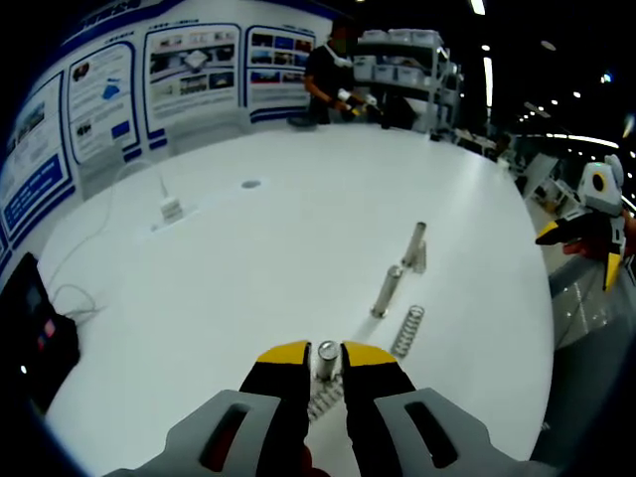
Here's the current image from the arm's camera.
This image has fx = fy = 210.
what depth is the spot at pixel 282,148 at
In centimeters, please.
Approx. 64.5 centimeters
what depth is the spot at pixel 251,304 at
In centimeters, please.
Approx. 19.0 centimeters
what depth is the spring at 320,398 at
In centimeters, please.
Approx. 12.5 centimeters
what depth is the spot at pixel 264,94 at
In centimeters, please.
Approx. 178.5 centimeters
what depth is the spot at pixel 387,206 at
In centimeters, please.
Approx. 35.3 centimeters
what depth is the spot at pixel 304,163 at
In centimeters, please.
Approx. 51.6 centimeters
